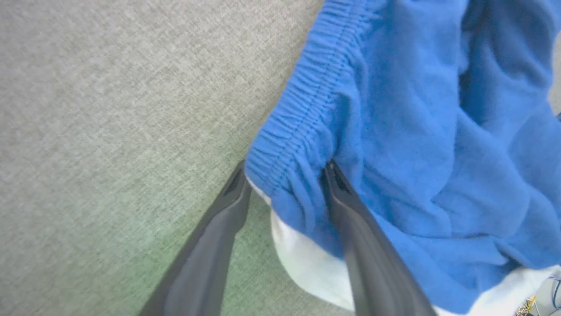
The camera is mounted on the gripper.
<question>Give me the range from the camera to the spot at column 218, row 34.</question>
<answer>approx. 8.9 centimeters</answer>
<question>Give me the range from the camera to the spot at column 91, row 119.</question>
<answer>approx. 8.2 centimeters</answer>
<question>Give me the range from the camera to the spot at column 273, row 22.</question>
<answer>approx. 9.2 centimeters</answer>
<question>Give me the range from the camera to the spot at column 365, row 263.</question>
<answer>approx. 6.2 centimeters</answer>
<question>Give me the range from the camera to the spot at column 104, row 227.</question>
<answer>approx. 8.3 centimeters</answer>
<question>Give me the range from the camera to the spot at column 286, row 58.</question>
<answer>approx. 9.4 centimeters</answer>
